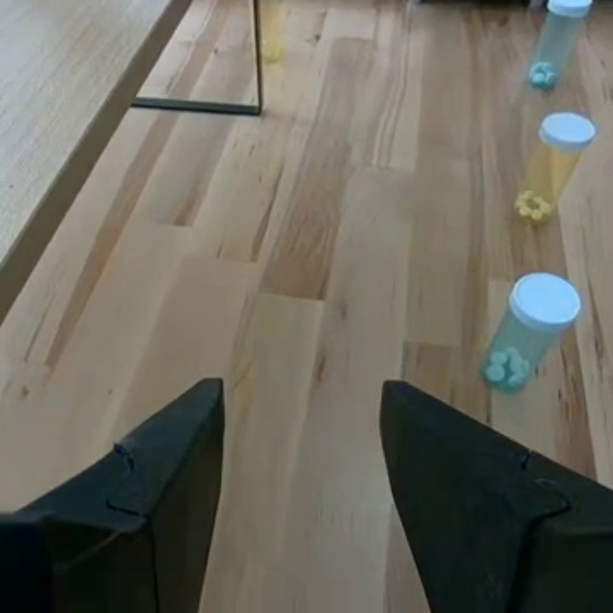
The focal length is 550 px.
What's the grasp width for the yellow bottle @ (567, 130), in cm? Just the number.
2.4

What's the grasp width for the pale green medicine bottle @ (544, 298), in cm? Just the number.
2.5

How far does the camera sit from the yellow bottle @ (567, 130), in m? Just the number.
0.292

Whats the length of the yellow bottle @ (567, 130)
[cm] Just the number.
6.7

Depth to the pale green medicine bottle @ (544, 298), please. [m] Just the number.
0.228

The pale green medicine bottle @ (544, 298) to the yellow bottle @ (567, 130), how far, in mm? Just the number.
120

